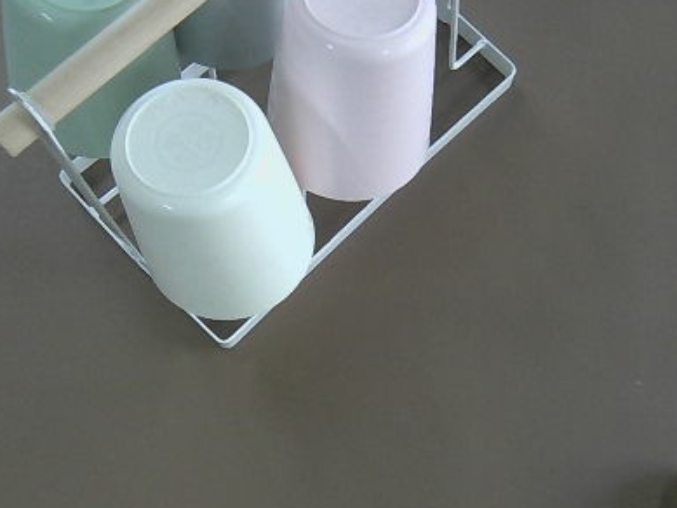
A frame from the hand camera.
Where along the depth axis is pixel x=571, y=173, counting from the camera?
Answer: About 46 cm.
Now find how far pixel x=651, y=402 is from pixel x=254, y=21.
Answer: About 28 cm.
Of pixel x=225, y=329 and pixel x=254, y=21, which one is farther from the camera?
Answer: Pixel x=225, y=329.
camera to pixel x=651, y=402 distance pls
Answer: About 42 cm.
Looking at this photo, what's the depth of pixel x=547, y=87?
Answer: About 48 cm.
